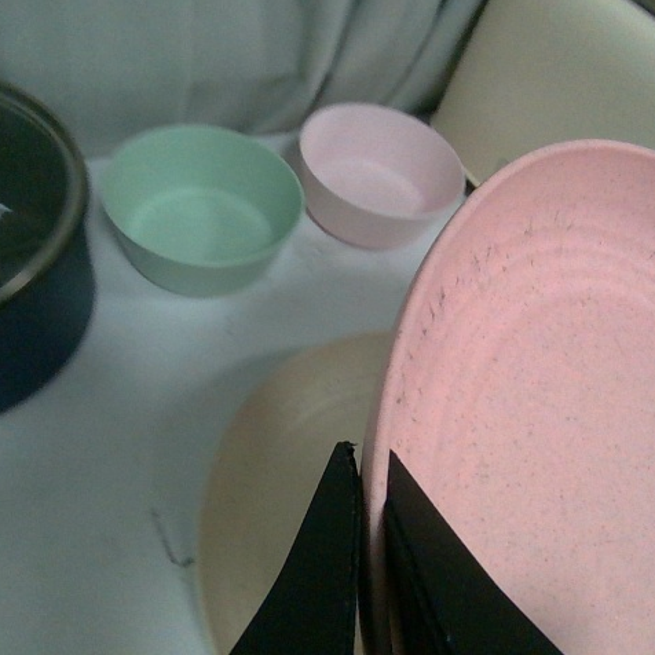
Is the breadth of the small green bowl at <202, 207> smaller than 60 mm?
A) Yes
B) No
Answer: B) No
How far does the round beige-cream plate at <289, 476> lie from the point of view of this shot?
A) 142 mm
B) 40 mm
C) 75 mm
D) 268 mm
Answer: D) 268 mm
Which is farther out, the small pink bowl at <380, 175> or the small green bowl at <202, 207>?
A) the small pink bowl
B) the small green bowl
Answer: A) the small pink bowl
Give me the direct distance from the small green bowl at <202, 207> to the round beige-cream plate at <289, 476>.
A) 90 mm
B) 288 mm
C) 195 mm
D) 132 mm
Answer: C) 195 mm
